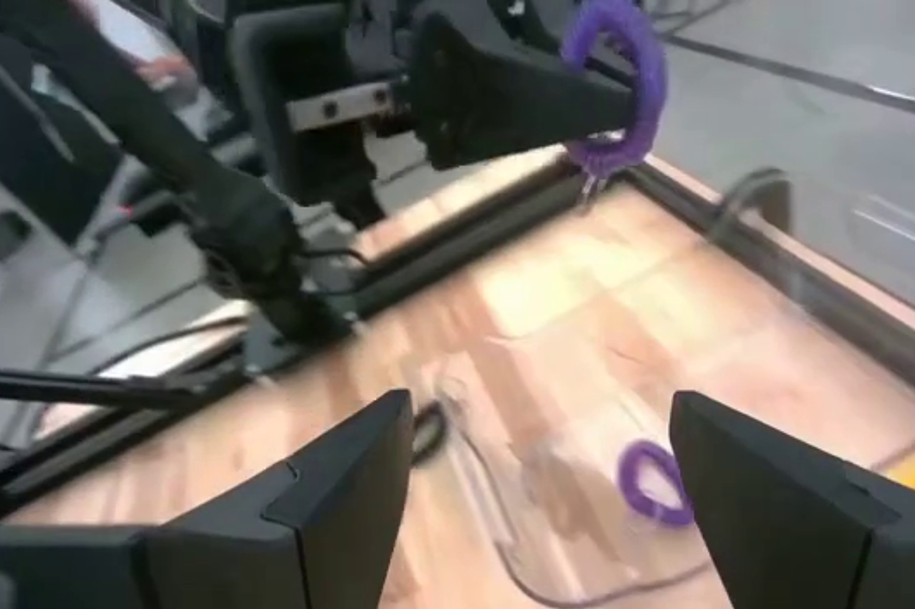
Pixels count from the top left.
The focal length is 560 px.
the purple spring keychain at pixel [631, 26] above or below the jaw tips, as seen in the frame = above
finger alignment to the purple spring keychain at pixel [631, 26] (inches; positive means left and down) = [-1, -3]
